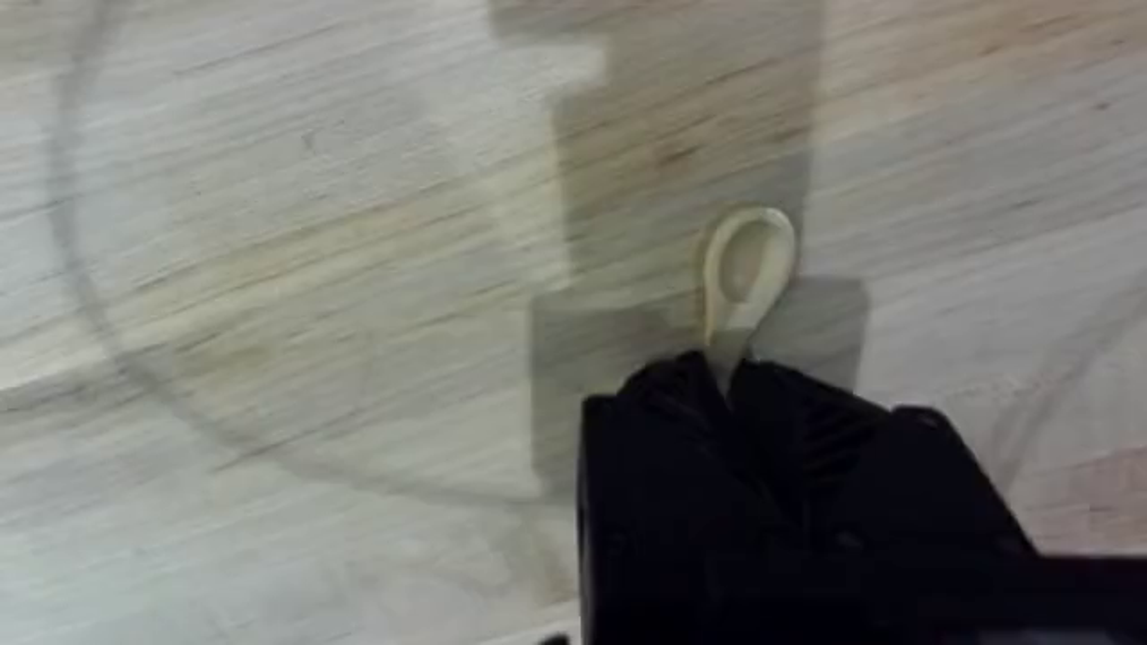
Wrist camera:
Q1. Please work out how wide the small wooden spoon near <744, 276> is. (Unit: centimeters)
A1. 2.7 centimeters

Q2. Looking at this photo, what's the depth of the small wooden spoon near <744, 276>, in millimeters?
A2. 196 millimeters

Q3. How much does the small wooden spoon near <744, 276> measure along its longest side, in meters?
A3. 0.043 meters

